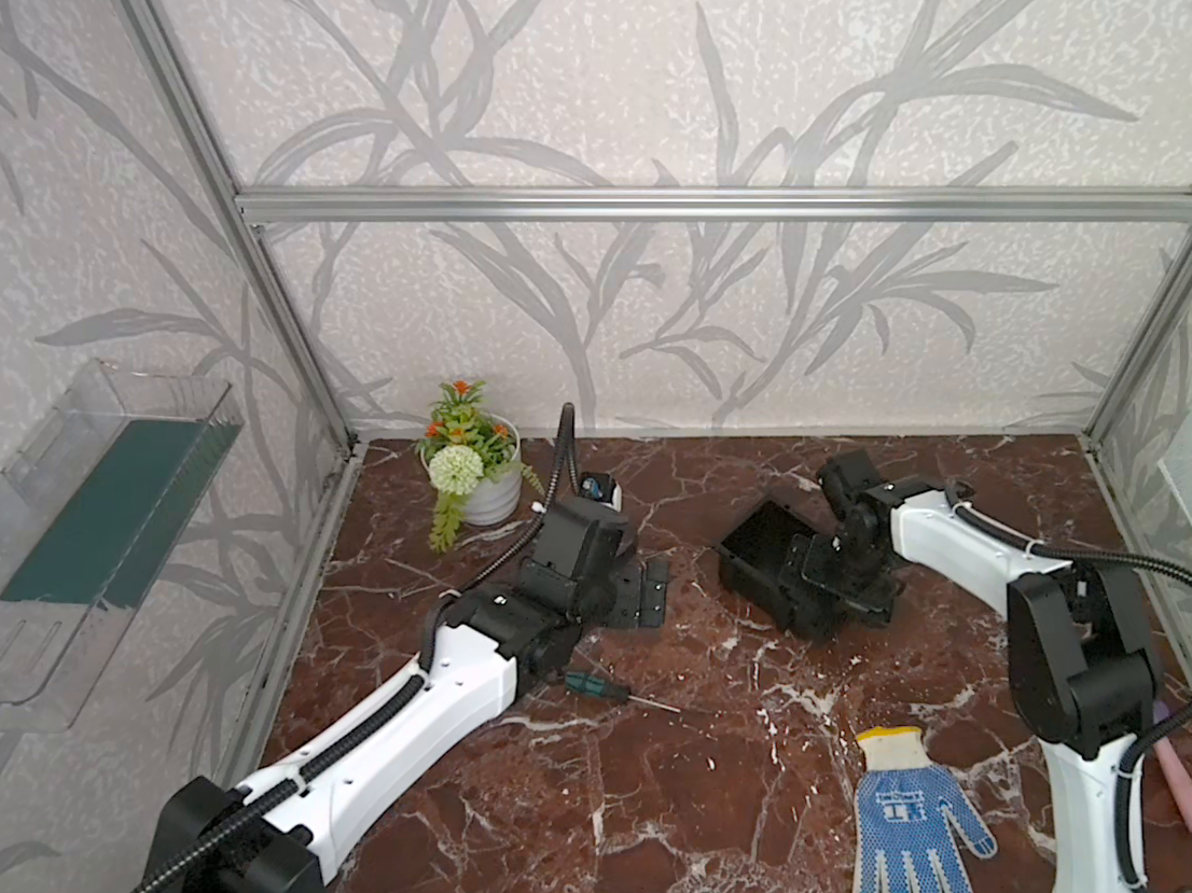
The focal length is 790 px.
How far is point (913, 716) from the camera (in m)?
0.946
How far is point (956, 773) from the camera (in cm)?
89.9
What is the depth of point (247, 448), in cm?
103.0
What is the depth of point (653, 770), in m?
0.902
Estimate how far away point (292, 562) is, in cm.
114.0
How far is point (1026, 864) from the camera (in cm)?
83.9
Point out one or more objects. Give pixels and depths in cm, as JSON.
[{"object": "green handled screwdriver", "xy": [588, 682], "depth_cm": 94.3}, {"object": "blue dotted work glove", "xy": [911, 813], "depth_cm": 86.3}]
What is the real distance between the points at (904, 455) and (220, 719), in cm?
99.7
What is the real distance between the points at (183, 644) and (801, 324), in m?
0.877
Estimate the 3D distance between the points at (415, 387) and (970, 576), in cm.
87.7
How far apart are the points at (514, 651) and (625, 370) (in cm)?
70.2
